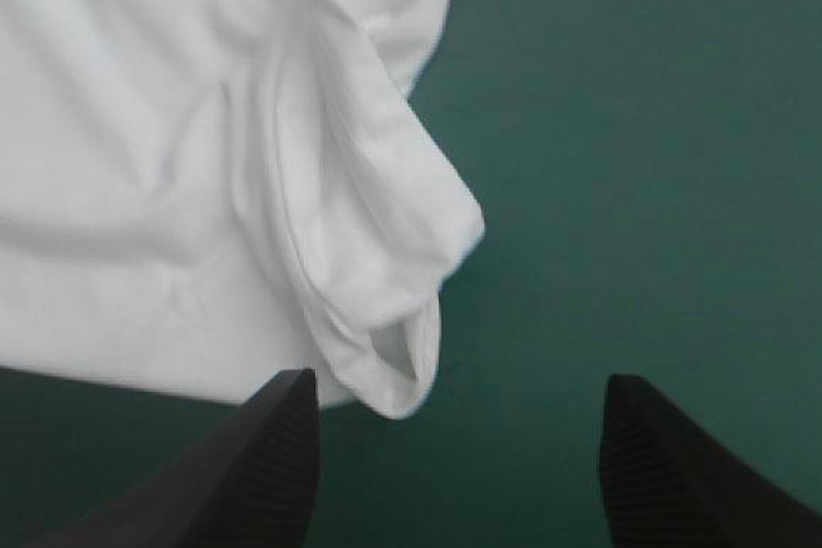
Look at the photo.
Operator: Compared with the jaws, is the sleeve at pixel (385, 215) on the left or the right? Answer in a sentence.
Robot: From the hand's current position, the sleeve at pixel (385, 215) is to the left.
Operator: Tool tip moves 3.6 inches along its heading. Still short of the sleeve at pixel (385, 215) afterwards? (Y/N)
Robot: Y
